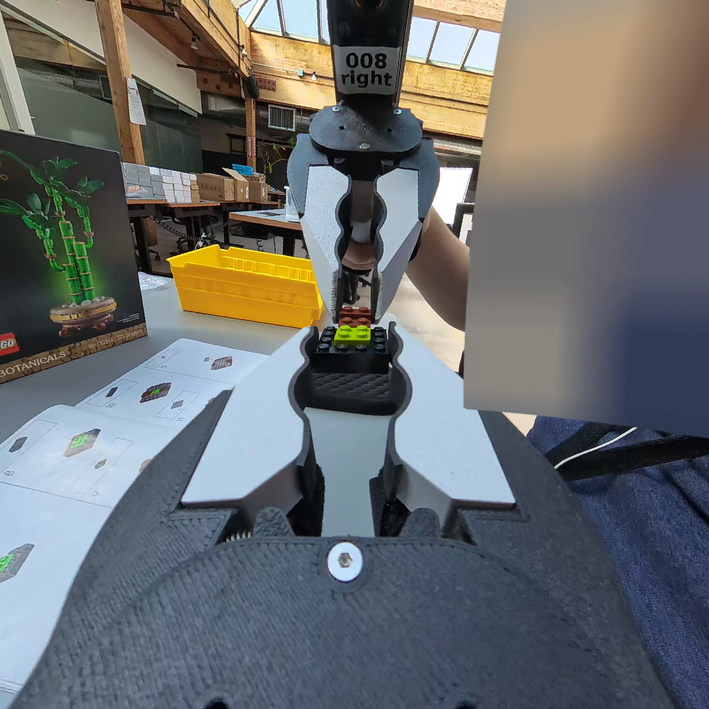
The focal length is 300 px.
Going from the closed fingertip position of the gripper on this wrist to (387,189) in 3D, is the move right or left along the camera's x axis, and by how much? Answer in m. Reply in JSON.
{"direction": "right", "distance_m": 0.020}

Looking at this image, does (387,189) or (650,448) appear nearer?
(387,189)

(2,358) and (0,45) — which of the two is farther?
(0,45)

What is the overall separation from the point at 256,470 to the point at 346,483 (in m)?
0.254

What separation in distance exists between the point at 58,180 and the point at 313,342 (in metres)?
0.428

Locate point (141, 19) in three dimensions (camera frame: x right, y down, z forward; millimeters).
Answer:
(-3537, -5573, 4942)

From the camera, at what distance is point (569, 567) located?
0.052 metres

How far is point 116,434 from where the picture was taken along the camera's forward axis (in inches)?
11.69

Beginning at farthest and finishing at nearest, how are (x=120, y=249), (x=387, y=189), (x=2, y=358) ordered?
1. (x=120, y=249)
2. (x=2, y=358)
3. (x=387, y=189)

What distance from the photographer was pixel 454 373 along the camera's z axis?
10.0cm

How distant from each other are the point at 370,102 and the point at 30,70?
636.9 cm

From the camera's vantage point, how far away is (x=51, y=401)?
33.7cm

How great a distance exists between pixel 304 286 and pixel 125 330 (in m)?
0.295

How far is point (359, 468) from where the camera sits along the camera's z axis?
1.056 ft

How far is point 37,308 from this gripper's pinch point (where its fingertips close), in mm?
432

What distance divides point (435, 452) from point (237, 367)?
431 millimetres

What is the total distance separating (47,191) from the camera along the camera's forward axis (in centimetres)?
33.1

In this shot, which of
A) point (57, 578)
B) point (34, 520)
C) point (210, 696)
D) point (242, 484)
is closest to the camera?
point (210, 696)

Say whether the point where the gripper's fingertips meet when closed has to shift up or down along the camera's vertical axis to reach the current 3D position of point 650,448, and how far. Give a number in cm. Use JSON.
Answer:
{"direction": "down", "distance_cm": 7.7}

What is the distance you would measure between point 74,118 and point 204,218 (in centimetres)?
265.8

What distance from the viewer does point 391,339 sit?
126mm

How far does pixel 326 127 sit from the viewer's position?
190 millimetres

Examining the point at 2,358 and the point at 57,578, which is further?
the point at 2,358

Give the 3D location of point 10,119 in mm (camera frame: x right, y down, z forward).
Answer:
(-4103, -2799, 3548)

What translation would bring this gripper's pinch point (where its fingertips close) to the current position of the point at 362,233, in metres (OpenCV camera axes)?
(0.007, -0.077, 0.072)

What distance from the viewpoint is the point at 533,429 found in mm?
304

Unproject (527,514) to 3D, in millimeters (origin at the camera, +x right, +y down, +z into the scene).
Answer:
(35, 33, 60)
